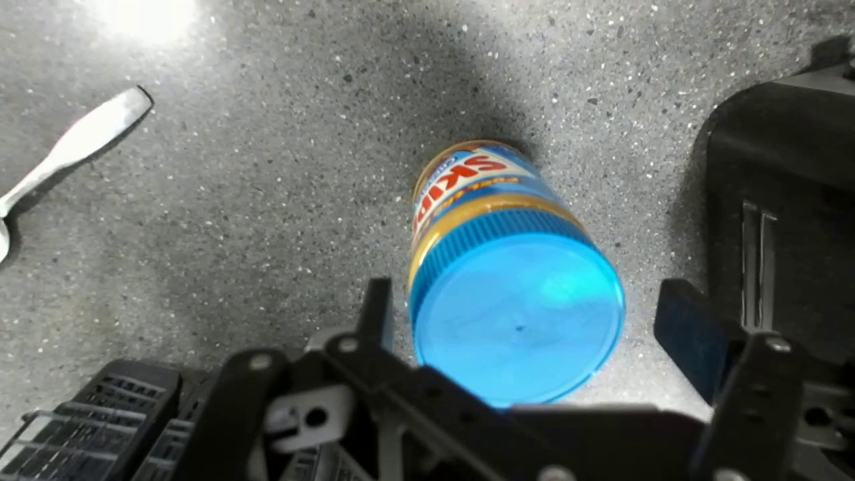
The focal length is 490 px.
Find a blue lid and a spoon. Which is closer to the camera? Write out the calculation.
Blue lid: at (518, 308), depth ≈ 15.6 cm
Spoon: at (117, 114), depth ≈ 25.2 cm
Depths: 15.6 < 25.2
Closer to the camera: blue lid
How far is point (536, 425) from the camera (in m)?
0.090
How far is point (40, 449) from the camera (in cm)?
24.4
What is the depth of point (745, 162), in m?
0.240
